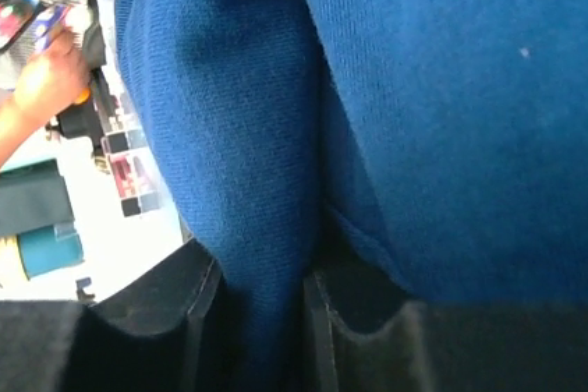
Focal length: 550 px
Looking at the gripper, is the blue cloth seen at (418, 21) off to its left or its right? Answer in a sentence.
That's right.
